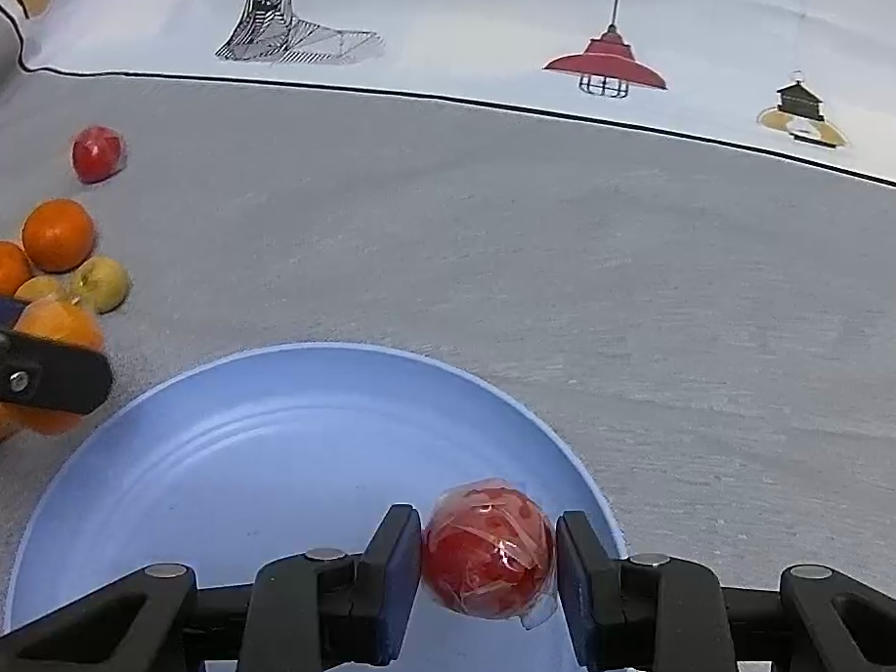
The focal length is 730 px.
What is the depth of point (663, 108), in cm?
45.0
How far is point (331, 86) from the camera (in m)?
0.45
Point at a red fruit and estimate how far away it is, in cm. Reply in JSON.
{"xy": [487, 557], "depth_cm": 13.6}
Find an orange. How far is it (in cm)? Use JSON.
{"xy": [58, 231], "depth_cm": 31.5}
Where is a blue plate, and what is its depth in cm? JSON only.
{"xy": [259, 456], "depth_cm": 26.3}
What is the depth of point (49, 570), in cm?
21.0
